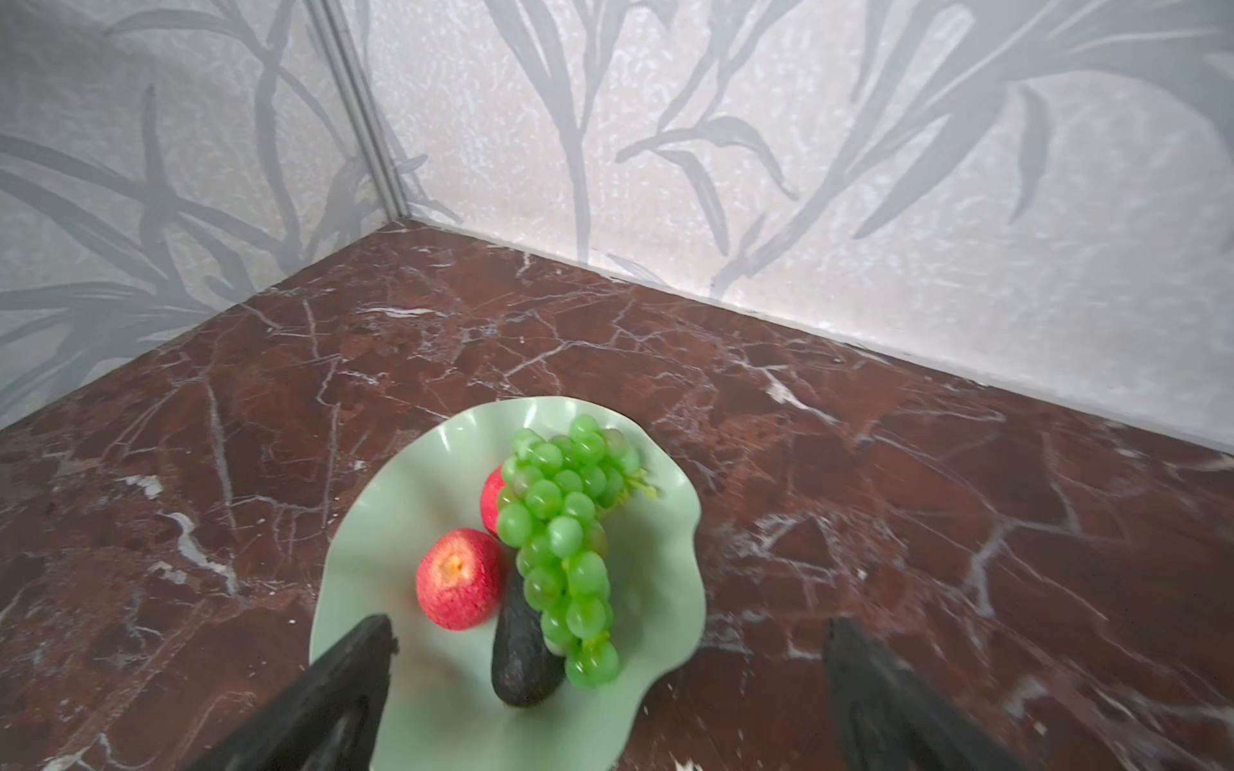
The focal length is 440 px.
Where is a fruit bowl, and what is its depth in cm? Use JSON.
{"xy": [447, 724], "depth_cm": 23.7}
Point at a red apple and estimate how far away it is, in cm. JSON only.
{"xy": [460, 574], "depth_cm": 25.9}
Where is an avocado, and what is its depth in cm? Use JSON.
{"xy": [529, 673], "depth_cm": 22.7}
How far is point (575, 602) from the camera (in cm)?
20.8
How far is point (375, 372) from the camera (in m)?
0.474
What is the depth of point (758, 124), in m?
0.430
